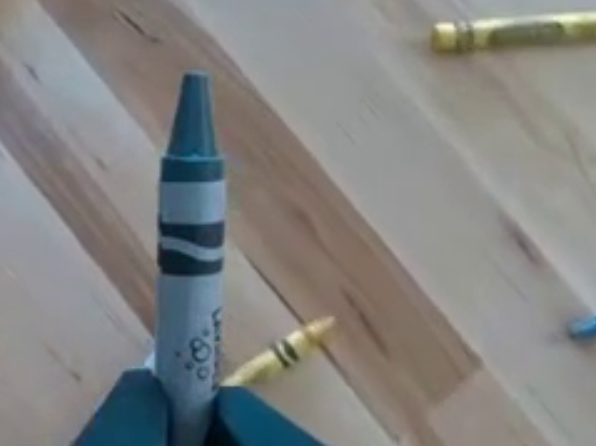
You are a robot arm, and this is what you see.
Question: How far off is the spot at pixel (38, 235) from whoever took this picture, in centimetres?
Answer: 28.4 cm

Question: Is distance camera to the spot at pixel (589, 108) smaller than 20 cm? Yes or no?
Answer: no

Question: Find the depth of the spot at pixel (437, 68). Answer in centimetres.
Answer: 32.8 cm

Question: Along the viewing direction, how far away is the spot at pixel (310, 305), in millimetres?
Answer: 299 mm

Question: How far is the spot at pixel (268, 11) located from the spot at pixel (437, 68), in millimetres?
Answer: 68 mm

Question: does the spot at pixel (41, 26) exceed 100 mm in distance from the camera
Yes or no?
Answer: yes

